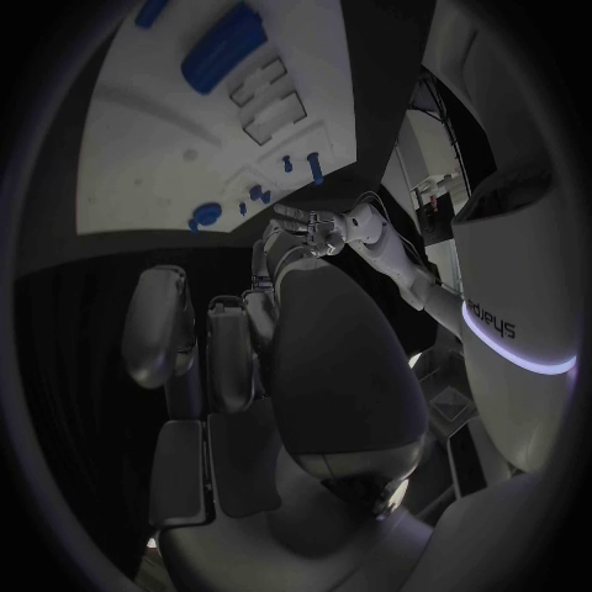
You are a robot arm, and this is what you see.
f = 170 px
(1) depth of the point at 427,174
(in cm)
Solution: 101.4cm
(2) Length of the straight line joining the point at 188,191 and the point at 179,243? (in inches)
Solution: 8.4in
